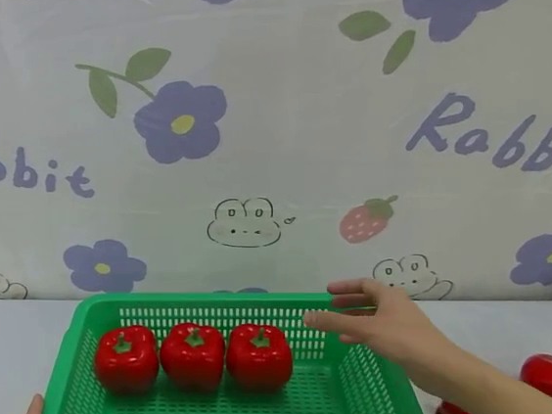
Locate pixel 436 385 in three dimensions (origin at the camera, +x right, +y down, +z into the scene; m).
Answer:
(0.126, 0.160, 0.437)

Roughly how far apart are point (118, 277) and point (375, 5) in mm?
488

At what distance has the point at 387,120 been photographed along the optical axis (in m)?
0.620

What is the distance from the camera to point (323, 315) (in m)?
0.474

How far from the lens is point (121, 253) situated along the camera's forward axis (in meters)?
0.676

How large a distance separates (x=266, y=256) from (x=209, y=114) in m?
0.238

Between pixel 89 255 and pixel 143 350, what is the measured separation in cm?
20.7

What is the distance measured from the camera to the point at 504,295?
2.763 ft

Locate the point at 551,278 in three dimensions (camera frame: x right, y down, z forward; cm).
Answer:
(38.6, 11.6, 82.6)

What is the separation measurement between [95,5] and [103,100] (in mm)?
106

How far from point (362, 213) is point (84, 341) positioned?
38.7cm

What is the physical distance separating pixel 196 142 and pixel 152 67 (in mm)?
105

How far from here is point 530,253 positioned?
0.784 meters

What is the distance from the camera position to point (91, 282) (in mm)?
714

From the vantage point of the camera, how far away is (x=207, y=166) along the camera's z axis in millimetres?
613

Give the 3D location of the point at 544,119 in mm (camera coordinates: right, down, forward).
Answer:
(294, -107, 657)

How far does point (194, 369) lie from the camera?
0.549 m

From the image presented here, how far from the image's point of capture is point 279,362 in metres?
0.555
